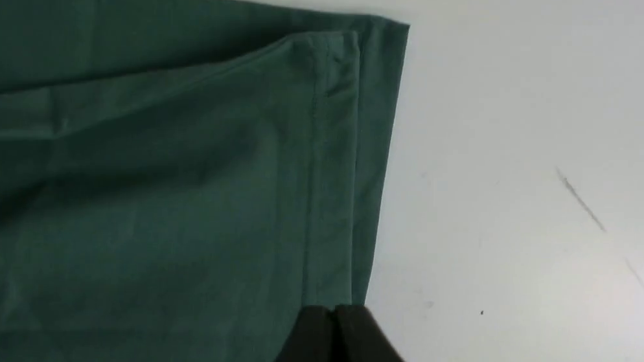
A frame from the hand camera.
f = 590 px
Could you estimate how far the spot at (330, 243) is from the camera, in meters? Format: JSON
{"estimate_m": 0.286}
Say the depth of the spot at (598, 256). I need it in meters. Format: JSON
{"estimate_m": 0.301}
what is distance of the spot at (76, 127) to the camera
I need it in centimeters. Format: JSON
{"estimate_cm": 27.5}
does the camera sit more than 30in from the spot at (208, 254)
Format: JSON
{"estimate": false}
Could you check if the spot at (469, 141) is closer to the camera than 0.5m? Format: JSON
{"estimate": true}
